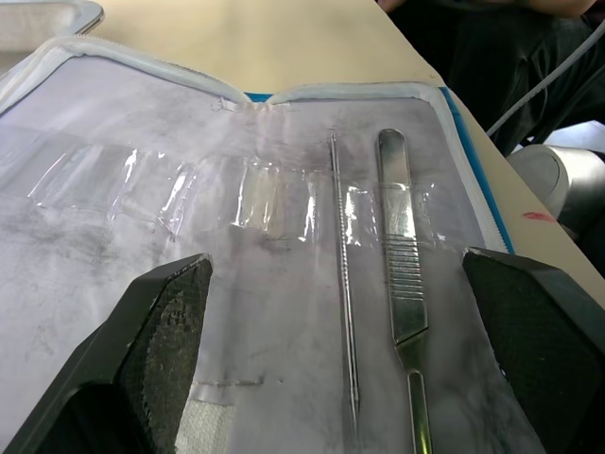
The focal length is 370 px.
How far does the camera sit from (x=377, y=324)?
0.326 ft

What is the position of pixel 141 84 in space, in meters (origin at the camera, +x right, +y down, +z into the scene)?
(-0.080, -0.069, 0.181)

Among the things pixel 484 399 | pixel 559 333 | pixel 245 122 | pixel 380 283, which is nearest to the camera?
pixel 559 333

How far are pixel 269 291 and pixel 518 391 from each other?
65 millimetres

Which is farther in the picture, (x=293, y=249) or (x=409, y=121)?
(x=409, y=121)

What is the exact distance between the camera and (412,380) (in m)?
0.09

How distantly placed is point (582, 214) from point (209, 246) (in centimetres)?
30.1

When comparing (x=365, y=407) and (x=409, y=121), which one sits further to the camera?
(x=409, y=121)

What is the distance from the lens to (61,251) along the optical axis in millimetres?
120

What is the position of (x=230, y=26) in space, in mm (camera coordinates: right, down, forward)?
(-58, -156, 289)

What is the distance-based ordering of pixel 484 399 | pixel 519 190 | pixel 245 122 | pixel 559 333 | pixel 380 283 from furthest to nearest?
1. pixel 245 122
2. pixel 519 190
3. pixel 380 283
4. pixel 484 399
5. pixel 559 333

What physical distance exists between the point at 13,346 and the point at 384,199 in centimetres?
11.8

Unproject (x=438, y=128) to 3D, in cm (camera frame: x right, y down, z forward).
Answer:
(5.7, -4.2, 15.8)

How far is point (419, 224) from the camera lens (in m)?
0.12

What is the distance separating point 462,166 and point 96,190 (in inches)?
5.43

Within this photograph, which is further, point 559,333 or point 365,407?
point 365,407

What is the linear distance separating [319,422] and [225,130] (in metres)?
0.12

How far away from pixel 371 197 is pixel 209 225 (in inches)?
2.26

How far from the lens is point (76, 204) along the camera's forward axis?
5.28 inches

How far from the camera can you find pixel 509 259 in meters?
0.08

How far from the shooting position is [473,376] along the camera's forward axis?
88mm

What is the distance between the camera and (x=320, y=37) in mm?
264

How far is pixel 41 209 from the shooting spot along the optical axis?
0.13 meters
